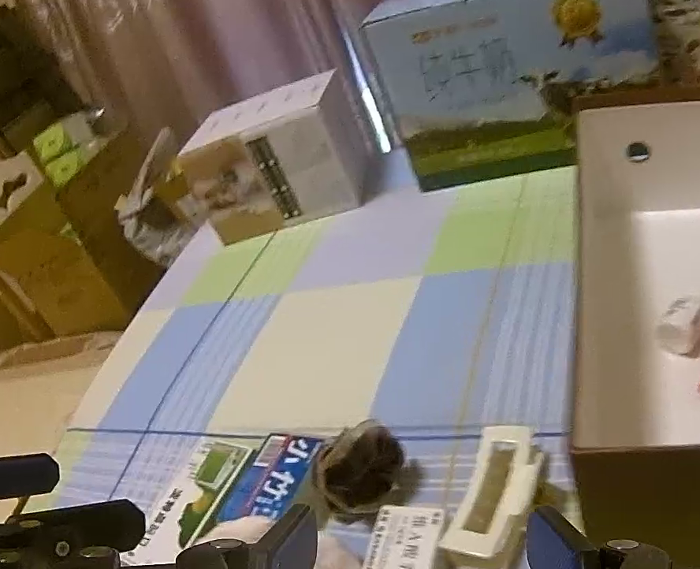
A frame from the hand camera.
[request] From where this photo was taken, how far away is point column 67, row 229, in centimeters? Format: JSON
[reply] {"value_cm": 113.9}
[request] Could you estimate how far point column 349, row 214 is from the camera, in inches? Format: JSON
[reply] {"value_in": 26.1}
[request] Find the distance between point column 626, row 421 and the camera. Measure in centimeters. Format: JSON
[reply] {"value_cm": 31.5}
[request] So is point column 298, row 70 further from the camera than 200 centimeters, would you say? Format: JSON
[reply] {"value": false}
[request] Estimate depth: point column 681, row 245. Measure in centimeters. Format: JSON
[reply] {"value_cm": 42.3}
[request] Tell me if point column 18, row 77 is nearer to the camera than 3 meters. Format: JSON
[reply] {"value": true}
